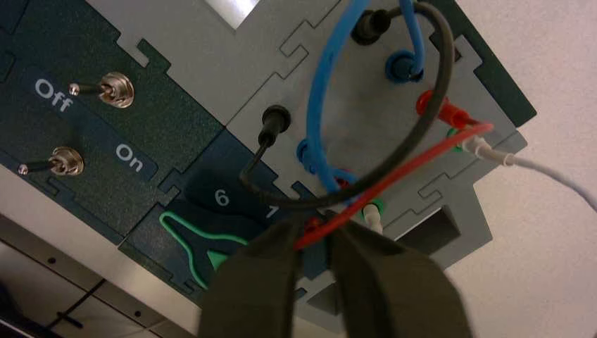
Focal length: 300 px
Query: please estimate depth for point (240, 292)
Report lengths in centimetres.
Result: ~7.1cm
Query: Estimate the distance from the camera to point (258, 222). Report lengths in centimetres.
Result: ~17.1cm
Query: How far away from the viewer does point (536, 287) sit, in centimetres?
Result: ~28.7cm
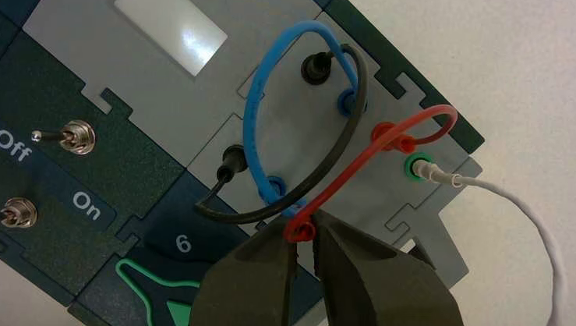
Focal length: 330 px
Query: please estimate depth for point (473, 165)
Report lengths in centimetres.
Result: ~16.6cm
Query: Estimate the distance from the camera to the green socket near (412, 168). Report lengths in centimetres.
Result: ~16.3cm
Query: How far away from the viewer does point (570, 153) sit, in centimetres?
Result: ~25.1cm
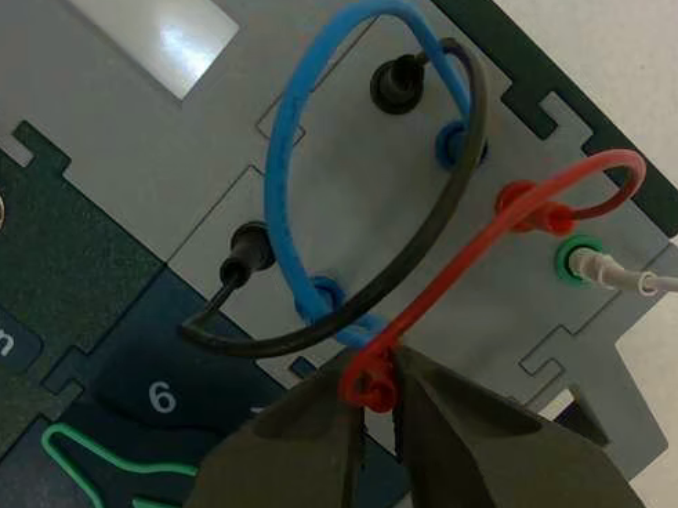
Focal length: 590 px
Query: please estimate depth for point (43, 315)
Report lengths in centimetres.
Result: ~17.1cm
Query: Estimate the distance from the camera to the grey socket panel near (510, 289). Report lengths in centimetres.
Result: ~16.5cm
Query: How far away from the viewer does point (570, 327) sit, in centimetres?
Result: ~16.7cm
